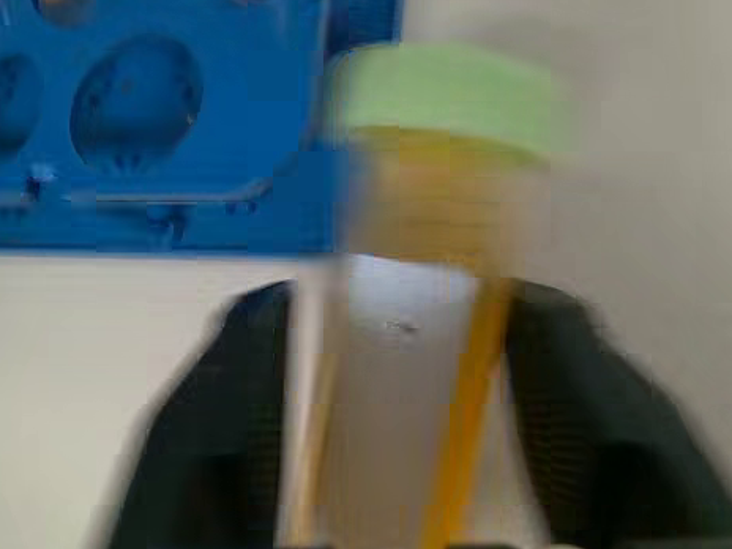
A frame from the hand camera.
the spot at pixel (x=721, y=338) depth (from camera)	117 mm
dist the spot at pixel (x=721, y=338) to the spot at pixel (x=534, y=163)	52 mm
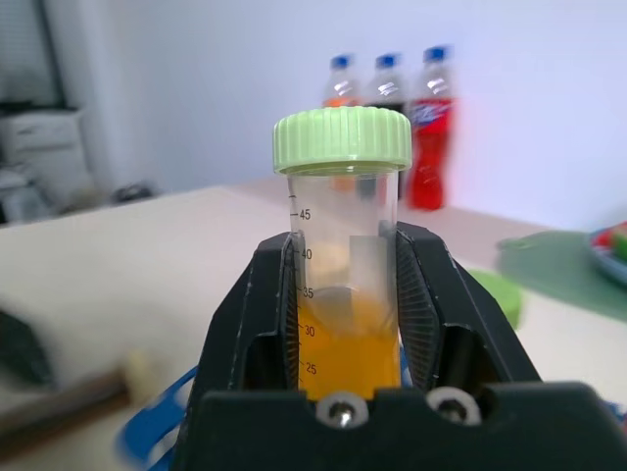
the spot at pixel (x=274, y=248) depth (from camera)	93 mm
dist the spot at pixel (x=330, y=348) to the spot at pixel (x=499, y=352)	42 mm
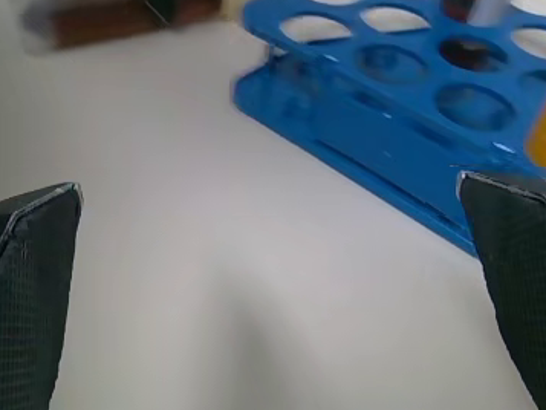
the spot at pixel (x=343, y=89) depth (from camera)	227 mm
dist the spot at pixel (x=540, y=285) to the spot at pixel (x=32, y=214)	68 mm
